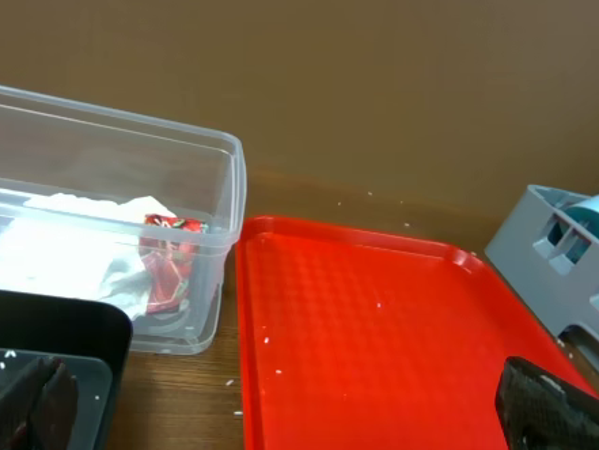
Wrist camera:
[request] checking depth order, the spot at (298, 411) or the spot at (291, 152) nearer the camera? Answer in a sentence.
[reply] The spot at (298, 411) is closer to the camera.
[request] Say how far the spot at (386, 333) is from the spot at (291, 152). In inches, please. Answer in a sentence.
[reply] It's about 12.6in.
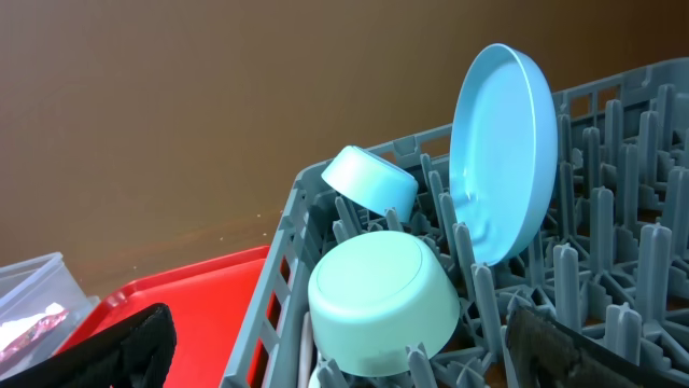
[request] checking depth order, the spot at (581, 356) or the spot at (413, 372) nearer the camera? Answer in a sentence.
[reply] The spot at (581, 356) is closer to the camera.
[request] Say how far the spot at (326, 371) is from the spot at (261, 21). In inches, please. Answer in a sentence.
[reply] It's about 20.1in.
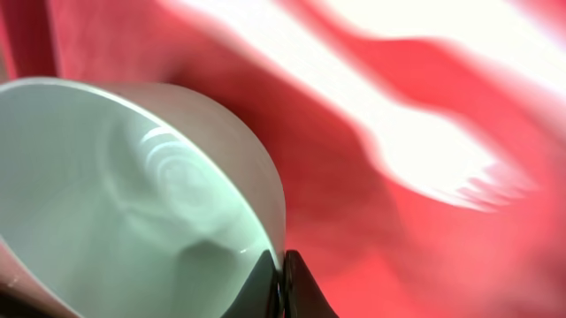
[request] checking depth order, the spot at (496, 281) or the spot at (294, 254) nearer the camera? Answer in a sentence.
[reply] The spot at (294, 254) is closer to the camera.
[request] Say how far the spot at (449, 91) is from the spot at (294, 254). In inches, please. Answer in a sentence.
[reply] It's about 3.1in.
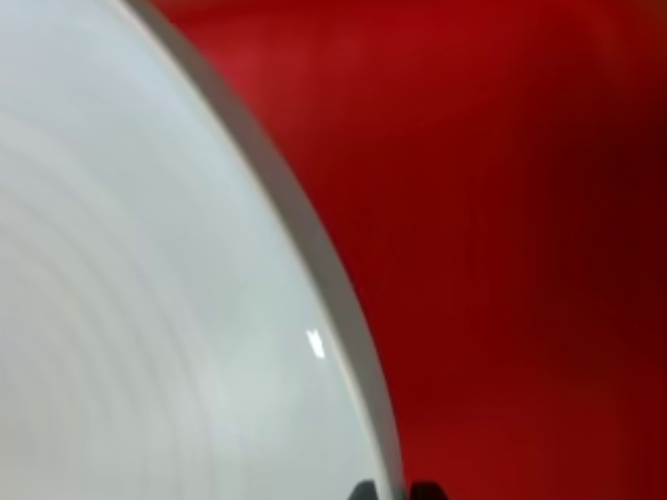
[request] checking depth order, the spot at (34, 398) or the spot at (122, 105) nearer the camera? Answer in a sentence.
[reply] The spot at (122, 105) is closer to the camera.
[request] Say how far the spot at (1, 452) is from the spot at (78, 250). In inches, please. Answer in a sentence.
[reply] It's about 2.2in.
